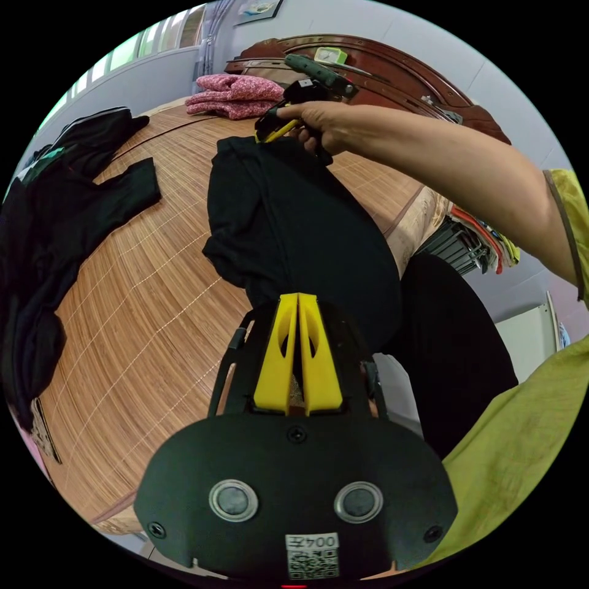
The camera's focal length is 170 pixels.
(1) Check whether the distance from the camera to point 354,435 exceeds 0.78 inches. Write 1 for yes and 0 for no.
Solution: 1
(2) Estimate the camera's range to point 161,196. Use inches.
Solution: 9.8 inches
(3) So how far away from us is point 225,310 in this picture? Use inches.
Solution: 8.0 inches
(4) How far does the camera sit from point 210,329? Use inches.
Solution: 7.5 inches
(5) What depth does the camera see point 172,270 at? Use inches.
Solution: 8.1 inches
(6) What's the spatial distance between point 172,270 and point 159,324? Use inches.
Solution: 3.1 inches
(7) Give me the range from the camera to point 159,324. Use inches.
Solution: 7.0 inches
(8) Range to point 147,277? Use inches.
Solution: 7.6 inches
